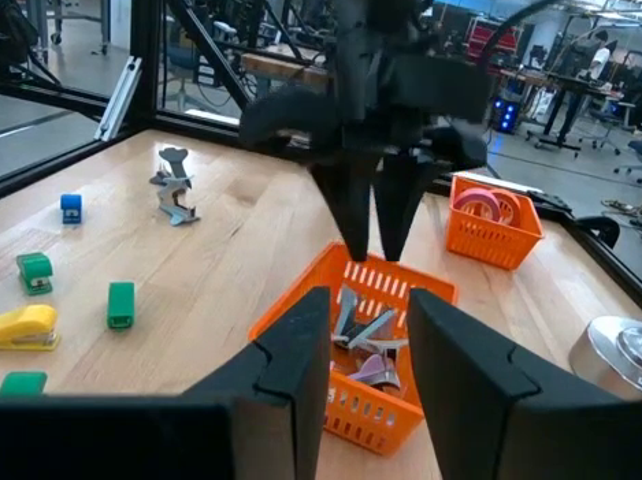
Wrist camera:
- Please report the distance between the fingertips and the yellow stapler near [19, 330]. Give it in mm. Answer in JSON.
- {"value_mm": 262}
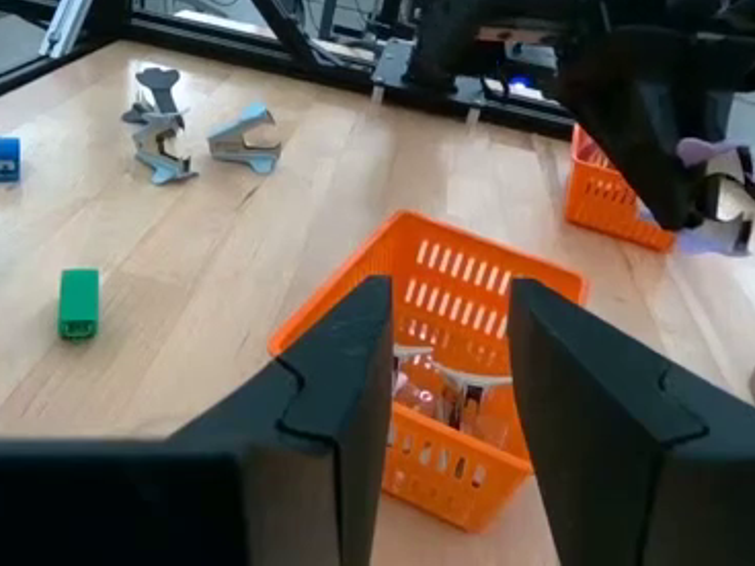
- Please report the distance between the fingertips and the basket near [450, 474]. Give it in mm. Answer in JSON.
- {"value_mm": 166}
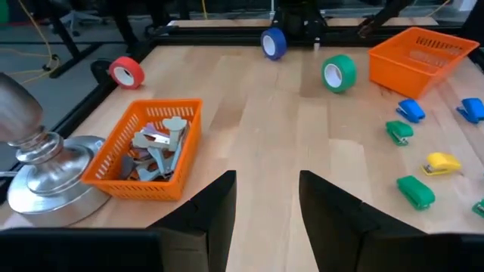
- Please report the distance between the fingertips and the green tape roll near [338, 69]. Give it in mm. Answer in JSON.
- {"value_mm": 364}
